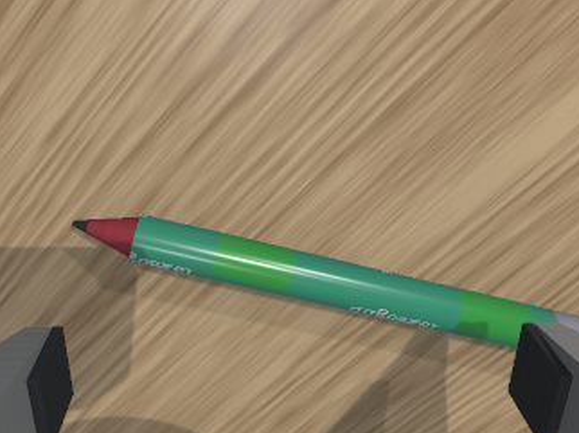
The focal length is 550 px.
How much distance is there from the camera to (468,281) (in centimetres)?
13.7

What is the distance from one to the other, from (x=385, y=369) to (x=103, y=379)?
0.237 feet

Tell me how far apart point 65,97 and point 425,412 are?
0.12m

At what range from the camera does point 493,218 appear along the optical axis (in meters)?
0.13

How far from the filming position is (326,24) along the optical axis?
106 mm

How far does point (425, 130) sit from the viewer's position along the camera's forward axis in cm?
11.8

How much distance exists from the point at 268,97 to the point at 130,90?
0.093 feet

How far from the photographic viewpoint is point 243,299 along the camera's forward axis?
0.13 m

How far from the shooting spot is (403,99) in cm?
11.4

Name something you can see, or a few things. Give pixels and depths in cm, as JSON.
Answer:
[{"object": "pen", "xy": [322, 279], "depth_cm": 12.1}]

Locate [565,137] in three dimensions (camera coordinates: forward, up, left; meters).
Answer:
(0.121, 0.017, -0.058)

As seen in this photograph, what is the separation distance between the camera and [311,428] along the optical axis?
15.5 centimetres

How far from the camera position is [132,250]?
0.11 m

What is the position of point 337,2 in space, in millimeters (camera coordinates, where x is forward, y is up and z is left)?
(104, 41, -9)
